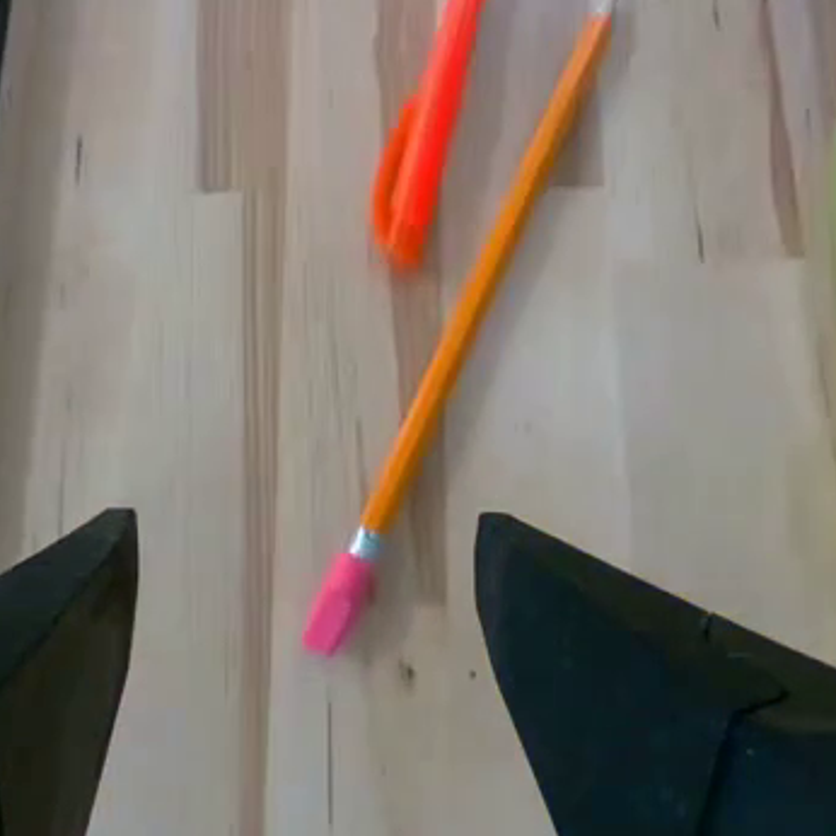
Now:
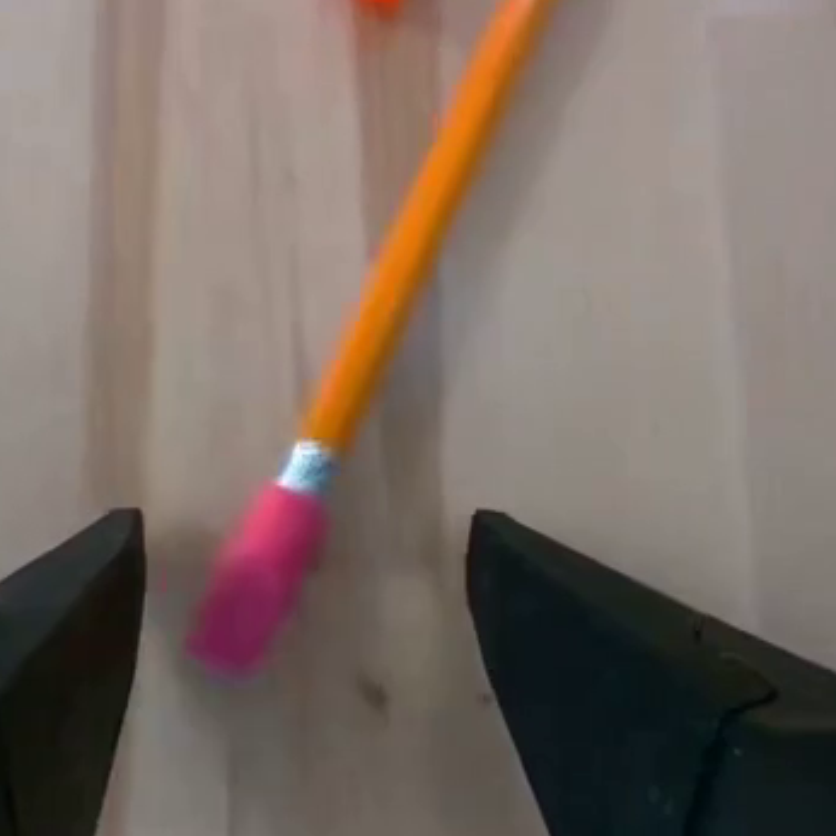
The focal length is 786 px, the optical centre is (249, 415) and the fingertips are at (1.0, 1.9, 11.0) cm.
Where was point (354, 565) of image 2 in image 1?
[396, 601]
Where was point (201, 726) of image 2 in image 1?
[309, 688]
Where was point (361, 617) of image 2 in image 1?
[400, 630]
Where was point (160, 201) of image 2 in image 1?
[281, 394]
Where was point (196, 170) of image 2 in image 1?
[301, 374]
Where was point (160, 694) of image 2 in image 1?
[287, 673]
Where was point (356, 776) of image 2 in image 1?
[397, 719]
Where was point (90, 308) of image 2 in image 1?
[243, 462]
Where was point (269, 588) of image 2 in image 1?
[345, 615]
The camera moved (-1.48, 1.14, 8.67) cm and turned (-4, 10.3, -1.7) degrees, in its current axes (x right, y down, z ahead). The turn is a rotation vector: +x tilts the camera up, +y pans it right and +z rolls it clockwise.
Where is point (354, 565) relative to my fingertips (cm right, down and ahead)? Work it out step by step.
Match in image 1: (396, 601)
Lens distortion: small
Without the rotation = (396, 601) rotated by (4, -10.3, 1.7) degrees = (247, 543)
Parallax in x = 247 - 354 = -107 px
Pixels from centre = 247 - 249 = -2 px
Depth = (focal length * move right - pixels from centre * move ahead) / parallax = (786 * (-1.48) - (-2) * 8.67) / (-107) = (-1163.28 - (-17.34)) / (-107) = -1145.94 / (-107) = 10.7 cm
Right of the camera = (x - centre x) * depth / focal length = (354 - 249) * 10.7 / 786 = 1.4 cm
Down from the camera = (y - centre y) * depth / focal length = (565 - 415) * 10.7 / 786 = 2.0 cm
Offset = (right, down, depth) - fingertips = (1.4, 2.0, 10.7) - (1.0, 1.9, 11.0) = (0.4, 0.1, -0.3) cm
Would closing now pinch that exact spot? yes
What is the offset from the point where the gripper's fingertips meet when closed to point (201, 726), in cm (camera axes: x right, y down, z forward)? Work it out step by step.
Match in image 1: (309, 688)
Lens distortion: small
Without the rotation = (309, 688) rotated by (4, -10.3, 1.7) degrees = (160, 628)
Parallax in y = 628 - 726 = -98 px
Pixels from centre = 628 - 415 = 213 px
Depth = (focal length * move down - pixels from centre * move ahead) / parallax = (786 * 1.14 - 213 * 8.67) / (-98) = (896.04 - 1846.71) / (-98) = -950.67 / (-98) = 9.7 cm
Right of the camera = (x - centre x) * depth / focal length = (201 - 249) * 9.7 / 786 = -0.6 cm
Down from the camera = (y - centre y) * depth / focal length = (726 - 415) * 9.7 / 786 = 3.8 cm
Offset = (right, down, depth) - fingertips = (-0.6, 3.8, 9.7) - (1.0, 1.9, 11.0) = (-1.6, 1.9, -1.3) cm
Would closing now pinch that exact spot? maybe
